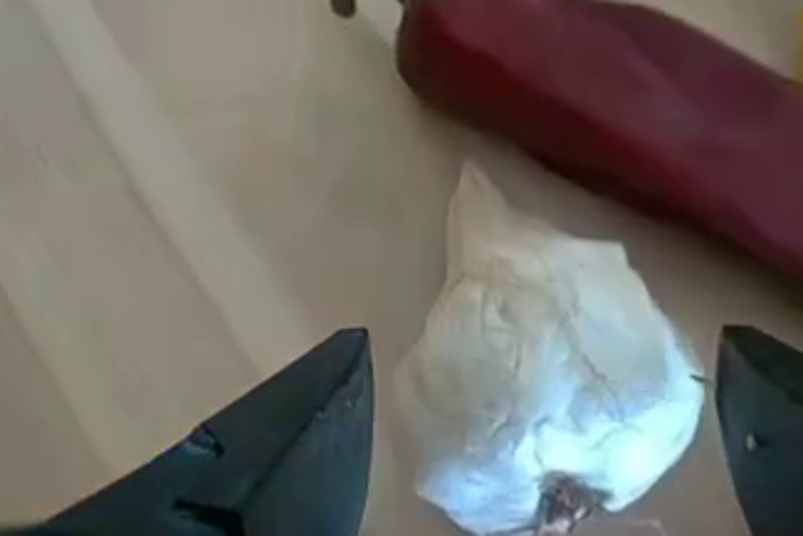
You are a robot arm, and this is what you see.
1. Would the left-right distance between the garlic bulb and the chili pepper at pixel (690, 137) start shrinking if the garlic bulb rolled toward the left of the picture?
no
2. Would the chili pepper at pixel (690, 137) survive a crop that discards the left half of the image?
yes
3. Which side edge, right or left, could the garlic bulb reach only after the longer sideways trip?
left
